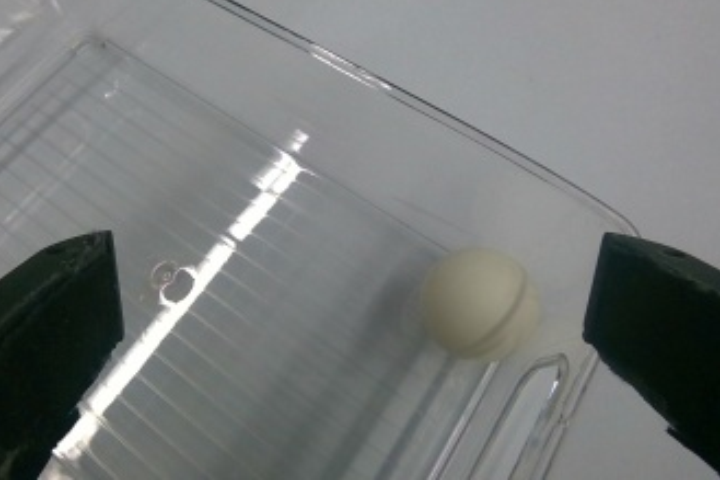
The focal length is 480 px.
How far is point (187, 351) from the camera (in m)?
0.19
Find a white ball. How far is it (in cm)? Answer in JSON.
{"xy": [480, 301], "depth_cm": 15.4}
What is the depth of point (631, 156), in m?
0.22
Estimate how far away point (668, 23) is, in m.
0.25
